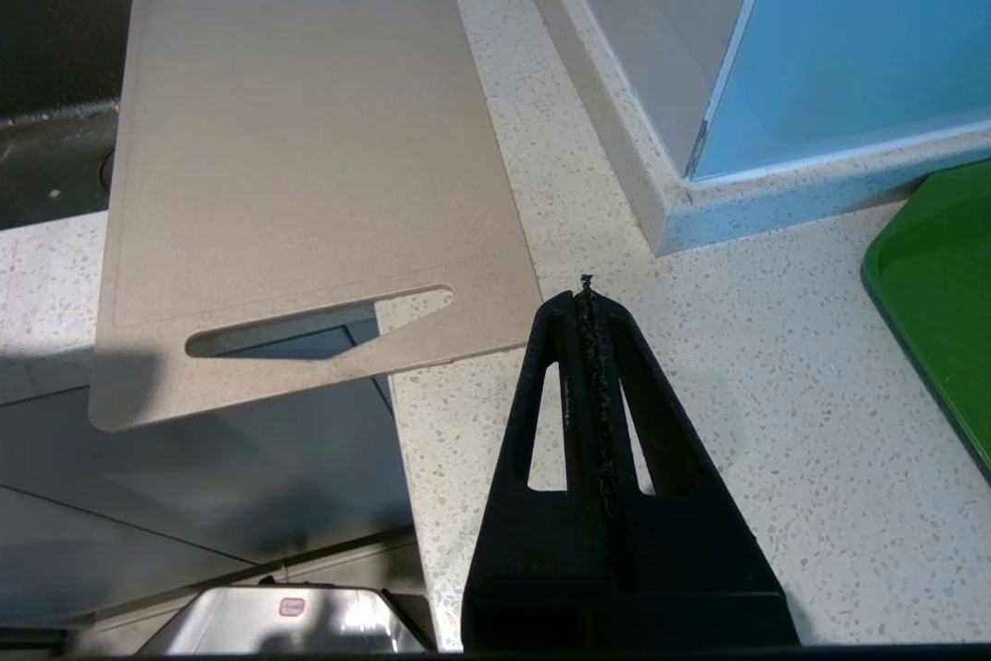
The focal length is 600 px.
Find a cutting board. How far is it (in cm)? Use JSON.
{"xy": [313, 200], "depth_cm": 38.4}
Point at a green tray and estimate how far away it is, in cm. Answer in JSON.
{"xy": [985, 269], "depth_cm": 34.4}
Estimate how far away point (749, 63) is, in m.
0.264
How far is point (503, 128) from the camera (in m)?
0.411
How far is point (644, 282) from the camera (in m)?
0.349
